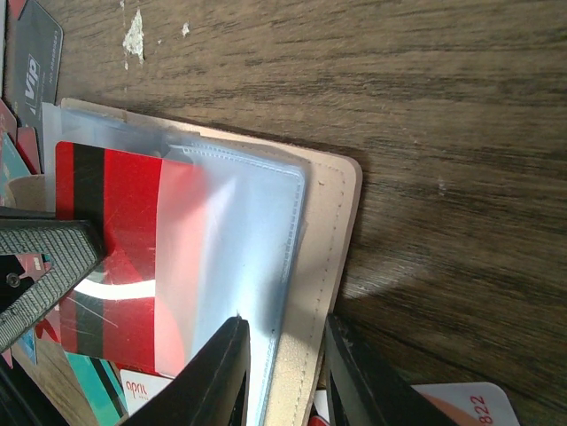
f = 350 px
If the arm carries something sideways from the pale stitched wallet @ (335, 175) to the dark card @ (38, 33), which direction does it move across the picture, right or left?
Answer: left
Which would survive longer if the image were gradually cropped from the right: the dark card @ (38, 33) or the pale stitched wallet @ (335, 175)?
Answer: the dark card
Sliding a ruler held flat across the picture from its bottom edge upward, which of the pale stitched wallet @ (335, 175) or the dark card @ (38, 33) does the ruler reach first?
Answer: the pale stitched wallet
